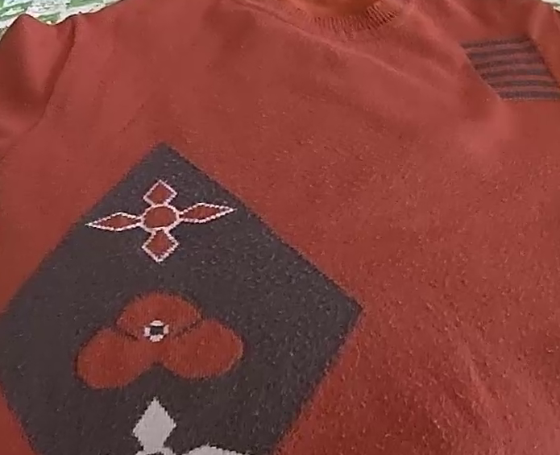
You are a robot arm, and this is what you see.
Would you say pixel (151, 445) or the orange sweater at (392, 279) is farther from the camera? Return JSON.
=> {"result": "orange sweater at (392, 279)"}
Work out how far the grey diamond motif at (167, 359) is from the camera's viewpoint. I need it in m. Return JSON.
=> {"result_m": 0.201}
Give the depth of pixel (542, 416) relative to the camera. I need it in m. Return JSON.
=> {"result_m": 0.184}
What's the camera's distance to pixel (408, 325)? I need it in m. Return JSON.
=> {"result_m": 0.215}
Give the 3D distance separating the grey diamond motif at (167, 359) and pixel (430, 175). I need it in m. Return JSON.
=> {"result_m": 0.185}
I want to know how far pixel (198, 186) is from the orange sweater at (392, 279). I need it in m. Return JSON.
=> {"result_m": 0.118}
